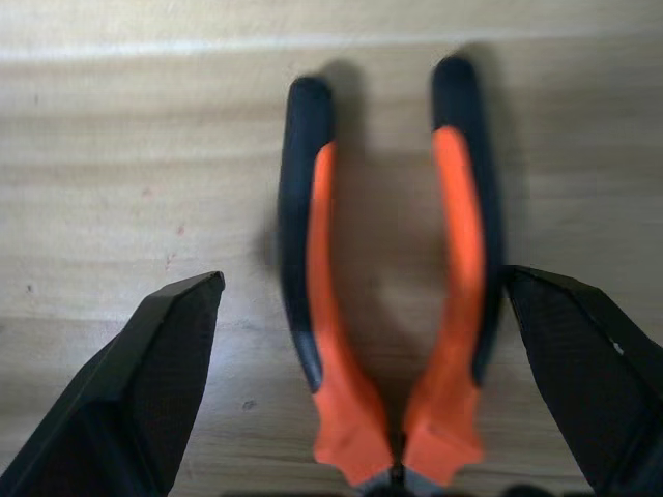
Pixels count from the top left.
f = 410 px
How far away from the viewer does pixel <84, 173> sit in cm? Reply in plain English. 12.1 cm or so.
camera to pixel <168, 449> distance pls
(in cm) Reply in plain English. About 7.1 cm.
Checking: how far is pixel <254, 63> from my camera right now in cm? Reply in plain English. Its depth is about 11.3 cm.
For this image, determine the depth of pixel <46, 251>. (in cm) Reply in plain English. The depth is 12.5 cm.
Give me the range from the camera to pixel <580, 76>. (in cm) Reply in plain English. Close to 10.7 cm.
